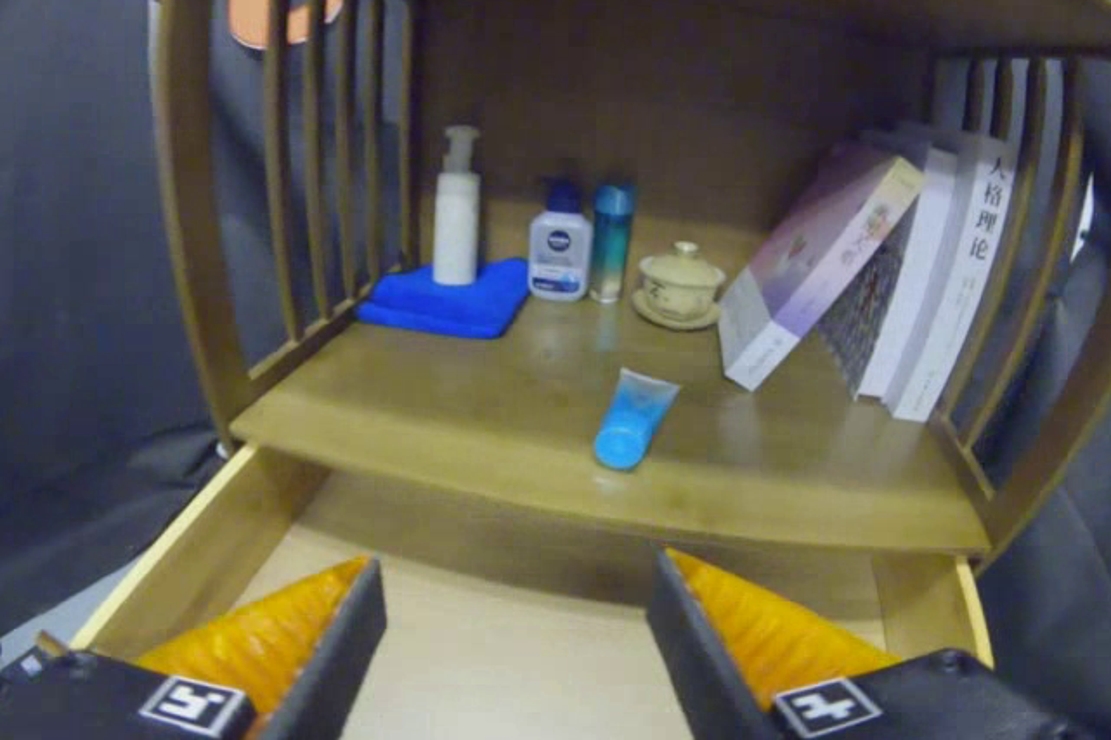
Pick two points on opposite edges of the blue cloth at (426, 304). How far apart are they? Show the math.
Physical size ≈ 16.1 cm
Edges: (357, 310), (526, 296)
Size in the image = √((526 - 357)² + (310 - 296)²) = 170 px
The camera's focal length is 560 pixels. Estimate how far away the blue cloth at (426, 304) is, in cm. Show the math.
Depth = focal length · physical size / size in the image = 560 · 16.1 / 170 = 53.0 cm
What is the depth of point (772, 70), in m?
0.429
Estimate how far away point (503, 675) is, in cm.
30.1
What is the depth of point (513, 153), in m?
0.538
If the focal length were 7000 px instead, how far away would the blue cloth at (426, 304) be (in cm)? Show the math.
Depth = focal length · physical size / size in the image = 7000 · 16.1 / 170 = 662.9 cm
